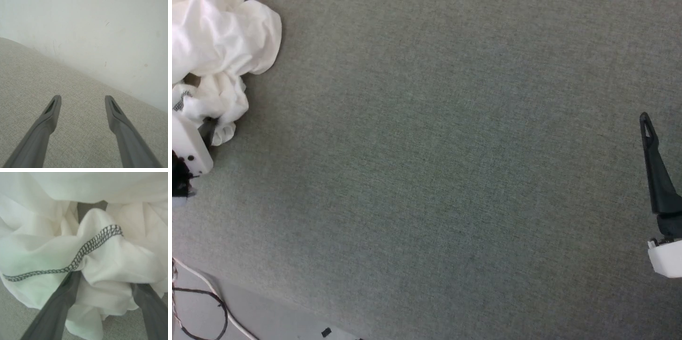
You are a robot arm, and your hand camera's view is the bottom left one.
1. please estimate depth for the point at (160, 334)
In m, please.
0.052m
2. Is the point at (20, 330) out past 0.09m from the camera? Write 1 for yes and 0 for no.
1
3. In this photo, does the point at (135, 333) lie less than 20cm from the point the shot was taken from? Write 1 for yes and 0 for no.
1
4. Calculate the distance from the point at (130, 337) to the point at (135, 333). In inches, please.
0.3in
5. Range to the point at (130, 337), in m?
0.125m
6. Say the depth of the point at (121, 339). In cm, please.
12.8cm
